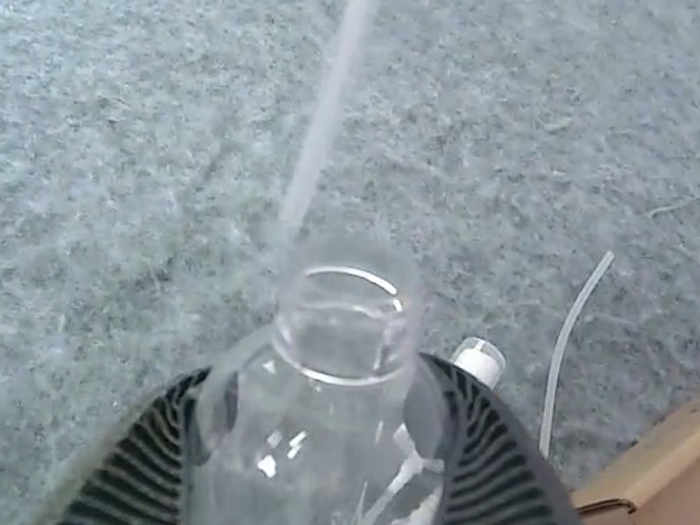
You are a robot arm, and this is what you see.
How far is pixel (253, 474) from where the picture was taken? 11.1 cm.
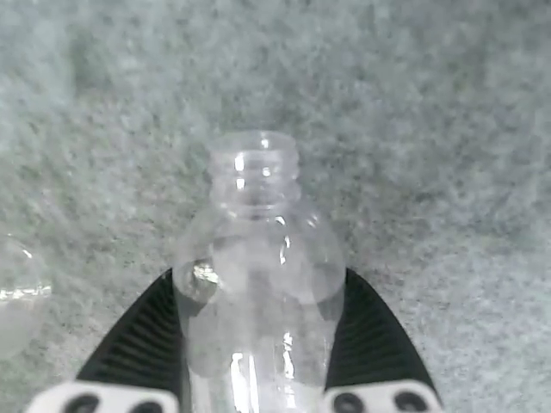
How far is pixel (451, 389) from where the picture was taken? 14.3 cm.
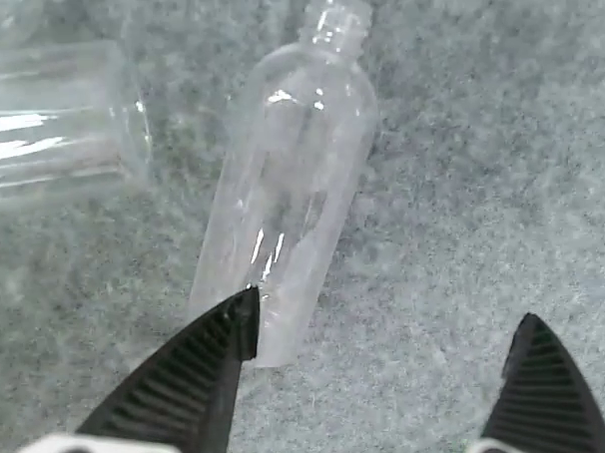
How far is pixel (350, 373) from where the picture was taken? 19.7 cm.
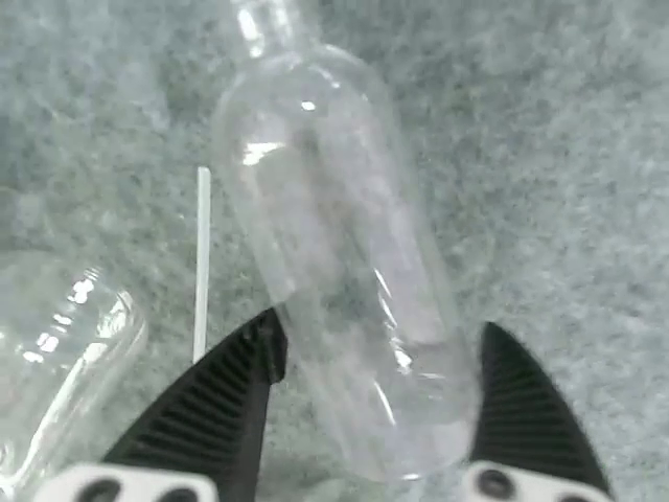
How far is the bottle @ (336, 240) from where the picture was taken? 12.4 cm.
